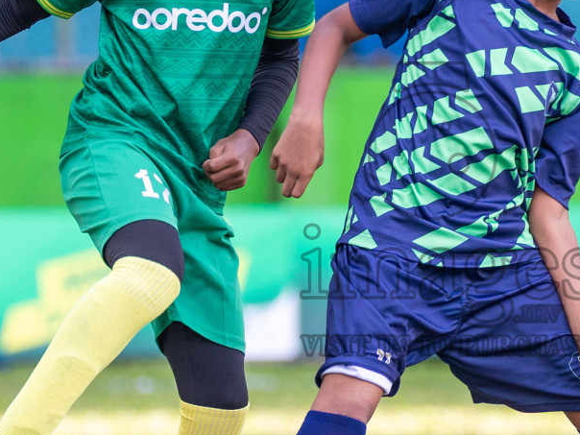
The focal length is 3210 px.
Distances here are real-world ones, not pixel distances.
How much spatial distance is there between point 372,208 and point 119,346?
643mm

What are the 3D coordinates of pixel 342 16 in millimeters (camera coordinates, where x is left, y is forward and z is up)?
(-114, 6994, 438)

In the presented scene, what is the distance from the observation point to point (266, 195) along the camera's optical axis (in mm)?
23506

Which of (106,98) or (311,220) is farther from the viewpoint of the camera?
(311,220)

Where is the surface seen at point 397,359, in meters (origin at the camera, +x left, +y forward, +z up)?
(-0.22, 6.54, -0.29)

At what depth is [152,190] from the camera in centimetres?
674

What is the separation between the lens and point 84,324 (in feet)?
21.3

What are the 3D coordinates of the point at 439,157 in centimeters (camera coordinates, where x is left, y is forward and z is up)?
(-31, 670, 12)

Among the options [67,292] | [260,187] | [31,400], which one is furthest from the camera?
[260,187]

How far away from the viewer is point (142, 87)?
6.97 metres

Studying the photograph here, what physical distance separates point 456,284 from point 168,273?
615 mm

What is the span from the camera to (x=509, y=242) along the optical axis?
268 inches

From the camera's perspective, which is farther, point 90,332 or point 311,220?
point 311,220

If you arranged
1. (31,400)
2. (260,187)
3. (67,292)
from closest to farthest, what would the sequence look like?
(31,400), (67,292), (260,187)

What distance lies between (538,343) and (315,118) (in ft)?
2.17

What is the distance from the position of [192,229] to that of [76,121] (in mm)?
354

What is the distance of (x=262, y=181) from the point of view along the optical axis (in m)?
23.4

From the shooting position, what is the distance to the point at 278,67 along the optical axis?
292 inches

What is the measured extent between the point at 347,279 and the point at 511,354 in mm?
379

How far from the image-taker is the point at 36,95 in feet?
78.5

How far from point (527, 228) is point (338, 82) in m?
16.3

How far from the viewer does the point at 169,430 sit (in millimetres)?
14398

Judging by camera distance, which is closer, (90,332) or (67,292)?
(90,332)
